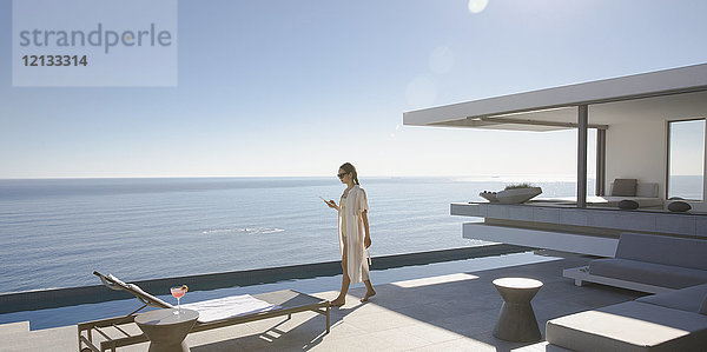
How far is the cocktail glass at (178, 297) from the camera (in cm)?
385.4
